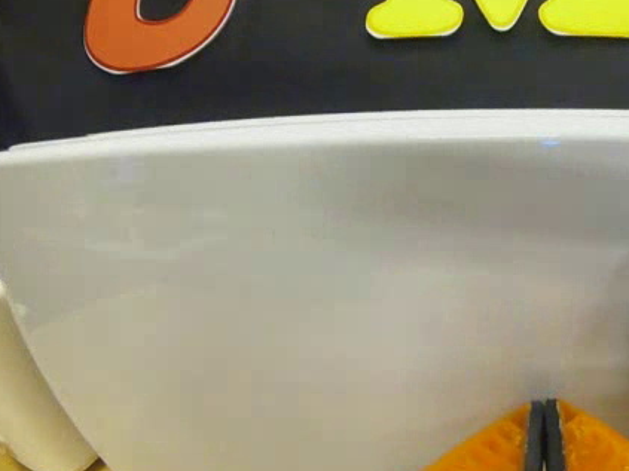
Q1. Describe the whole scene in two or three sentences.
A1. A large, shiny whitish object with a pale rim and a slanting left side fills most of the view. Behind it is a black backdrop with parts of orange and yellow shapes edged in white. At the bottom right, something bright orange shows behind a narrow dark tip, and a cream-coloured object sits at the lower left.

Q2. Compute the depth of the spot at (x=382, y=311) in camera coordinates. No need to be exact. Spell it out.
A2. fourteen centimetres

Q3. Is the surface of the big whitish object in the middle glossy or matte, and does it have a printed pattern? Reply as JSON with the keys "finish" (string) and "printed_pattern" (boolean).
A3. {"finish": "glossy", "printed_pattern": false}

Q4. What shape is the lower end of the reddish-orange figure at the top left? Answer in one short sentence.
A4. Its lower end is rounded and curved.

